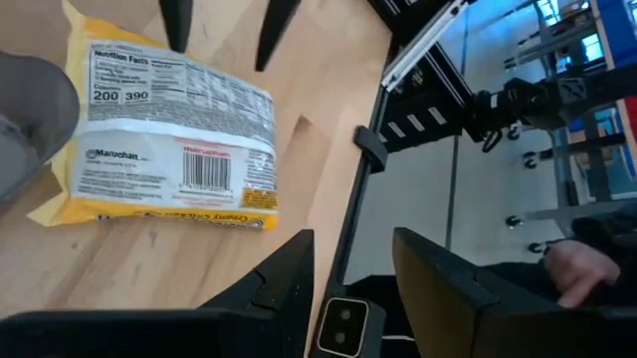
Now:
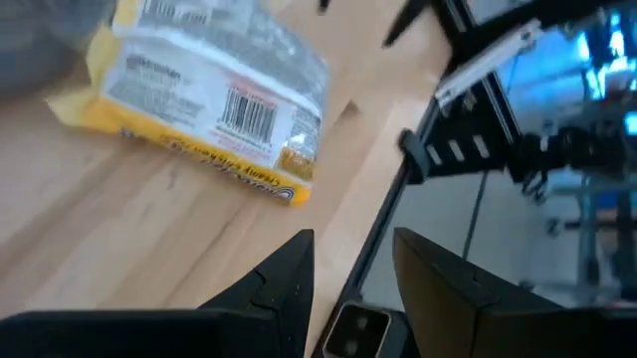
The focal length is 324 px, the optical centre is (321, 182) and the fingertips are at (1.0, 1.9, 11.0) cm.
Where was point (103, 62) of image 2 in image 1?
[66, 165]
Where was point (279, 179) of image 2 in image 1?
[246, 215]
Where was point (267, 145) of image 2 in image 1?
[228, 192]
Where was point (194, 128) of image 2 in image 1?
[161, 198]
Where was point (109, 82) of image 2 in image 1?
[77, 180]
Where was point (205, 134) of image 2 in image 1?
[172, 200]
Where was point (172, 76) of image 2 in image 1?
[130, 158]
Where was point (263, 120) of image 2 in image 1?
[220, 172]
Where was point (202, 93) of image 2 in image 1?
[160, 165]
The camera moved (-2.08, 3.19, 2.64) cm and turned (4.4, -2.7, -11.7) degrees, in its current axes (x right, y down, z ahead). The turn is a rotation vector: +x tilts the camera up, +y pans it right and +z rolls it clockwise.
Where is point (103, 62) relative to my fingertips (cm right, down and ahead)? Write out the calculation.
Match in image 1: (66, 165)
Lens distortion: small
With the camera's turn undone = (66, 165) rotated by (-4.4, 2.7, 11.7) degrees = (97, 142)
Shift in y = 142 - 62 = 80 px
Pixels from centre = 142 - 182 = -40 px
Depth = (focal length * move down - pixels from centre * move ahead) / shift = (324 * 3.19 - (-40) * 2.64) / 80 = (1033.56 - (-105.6)) / 80 = 1139.16 / 80 = 14.2 cm
Right of the camera: about -9.7 cm
Down from the camera: about -5.4 cm
From the fingertips = (right, down, depth) - fingertips = (-9.7, -5.4, 14.2) - (1.0, 1.9, 11.0) = (-10.7, -7.3, 3.2) cm
Between the fingers? no
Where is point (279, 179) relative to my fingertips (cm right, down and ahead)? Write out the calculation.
Match in image 1: (246, 215)
Lens distortion: small
With the camera's turn undone = (246, 215) rotated by (-4.4, 2.7, 11.7) degrees = (254, 225)
Shift in y = 225 - 179 = 46 px
Pixels from centre = 225 - 182 = 43 px
Depth = (focal length * move down - pixels from centre * move ahead) / shift = (324 * 3.19 - 43 * 2.64) / 46 = (1033.56 - 113.52) / 46 = 920.04 / 46 = 20.0 cm
Right of the camera = (x - centre x) * depth / focal length = (279 - 321) * 20.0 / 324 = -2.6 cm
Down from the camera = (y - centre y) * depth / focal length = (179 - 182) * 20.0 / 324 = -0.2 cm
From the fingertips = (right, down, depth) - fingertips = (-2.6, -0.2, 20.0) - (1.0, 1.9, 11.0) = (-3.6, -2.1, 9.0) cm
Between the fingers? no
